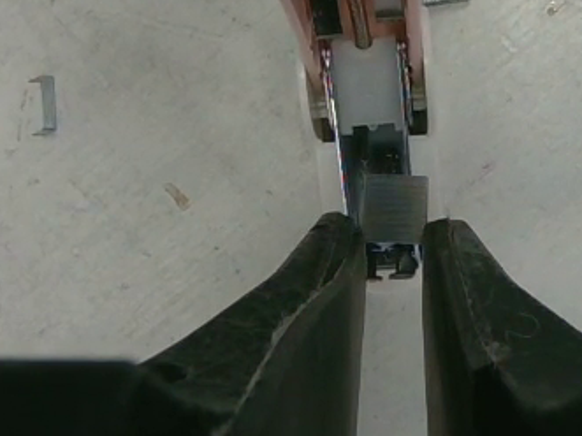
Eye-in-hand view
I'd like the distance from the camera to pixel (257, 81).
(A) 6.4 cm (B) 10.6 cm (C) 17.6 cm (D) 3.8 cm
C
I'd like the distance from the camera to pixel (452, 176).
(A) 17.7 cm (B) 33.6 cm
A
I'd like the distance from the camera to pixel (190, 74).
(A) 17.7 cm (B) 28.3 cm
A
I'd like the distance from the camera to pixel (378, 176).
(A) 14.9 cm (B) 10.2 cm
A
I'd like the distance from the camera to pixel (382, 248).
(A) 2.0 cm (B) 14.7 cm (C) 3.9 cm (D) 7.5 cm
B
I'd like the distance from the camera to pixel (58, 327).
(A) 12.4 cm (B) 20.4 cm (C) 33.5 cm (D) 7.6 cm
B
